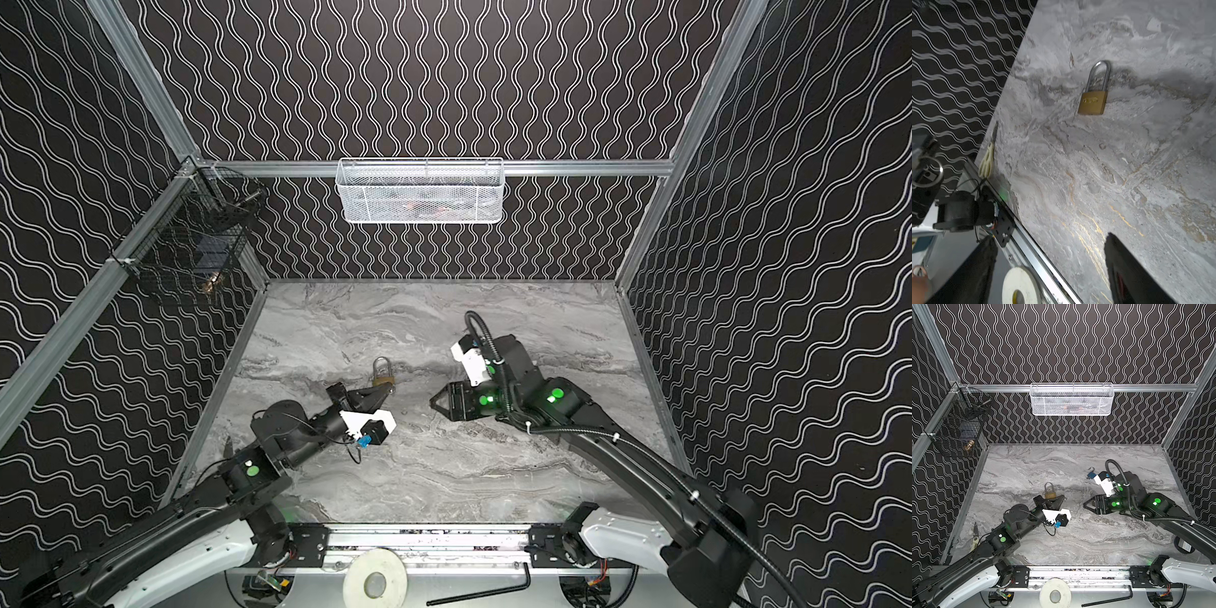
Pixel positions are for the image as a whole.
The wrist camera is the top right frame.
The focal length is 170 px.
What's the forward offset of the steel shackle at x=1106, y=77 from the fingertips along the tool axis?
The forward offset of the steel shackle at x=1106, y=77 from the gripper's fingertips along the approach axis is 314 mm.

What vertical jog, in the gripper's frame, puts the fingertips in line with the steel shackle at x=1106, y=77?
To bring the jaws onto the steel shackle at x=1106, y=77 vertically in the wrist view, the gripper should travel 50 mm up.

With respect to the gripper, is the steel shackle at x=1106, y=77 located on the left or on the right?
To line up with the steel shackle at x=1106, y=77, the gripper must shift right.

